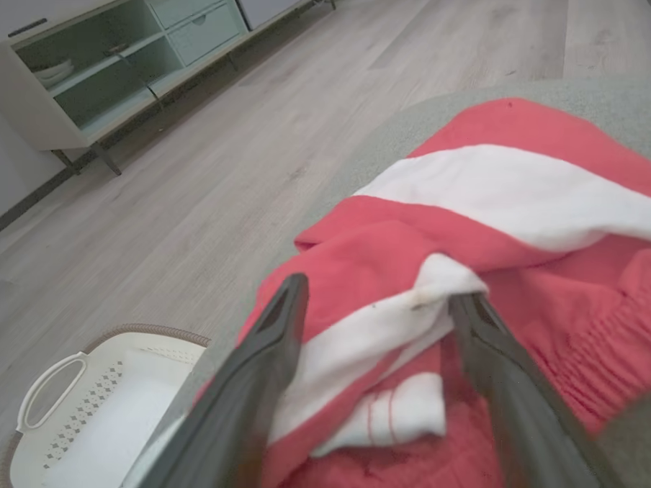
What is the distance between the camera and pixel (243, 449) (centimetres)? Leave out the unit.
6.3
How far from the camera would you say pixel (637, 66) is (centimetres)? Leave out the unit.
82.8
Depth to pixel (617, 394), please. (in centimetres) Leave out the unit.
6.7
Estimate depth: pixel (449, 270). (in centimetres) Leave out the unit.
9.5
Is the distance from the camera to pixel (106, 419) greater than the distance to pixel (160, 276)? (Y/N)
N.
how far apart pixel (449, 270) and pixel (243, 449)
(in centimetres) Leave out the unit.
6.5
